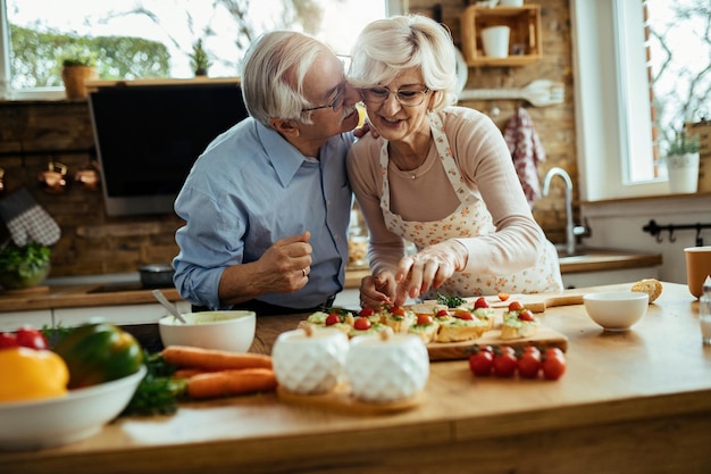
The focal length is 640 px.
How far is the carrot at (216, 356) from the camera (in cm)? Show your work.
Opposite edges: (162, 354), (272, 364)
Real size ~ 19.6 cm
Size in pixels = sqrt((272 - 162)**2 + (364 - 354)**2) = 110 px
Depth = focal length * real size / size in pixels = 640 * 19.6 / 110 = 114.0 cm
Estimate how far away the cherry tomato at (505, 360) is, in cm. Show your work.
Opposite edges: (505, 346), (505, 377)
Real size ~ 5.2 cm
Size in pixels = 377 - 346 = 31 px
Depth = focal length * real size / size in pixels = 640 * 5.2 / 31 = 107.4 cm
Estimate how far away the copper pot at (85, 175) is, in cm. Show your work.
Opposite edges: (90, 160), (90, 189)
Real size ~ 15.6 cm
Size in pixels = 189 - 160 = 29 px
Depth = focal length * real size / size in pixels = 640 * 15.6 / 29 = 344.3 cm
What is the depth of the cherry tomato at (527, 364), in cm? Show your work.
Opposite edges: (529, 346), (529, 378)
Real size ~ 5.3 cm
Size in pixels = 378 - 346 = 32 px
Depth = focal length * real size / size in pixels = 640 * 5.3 / 32 = 106.0 cm
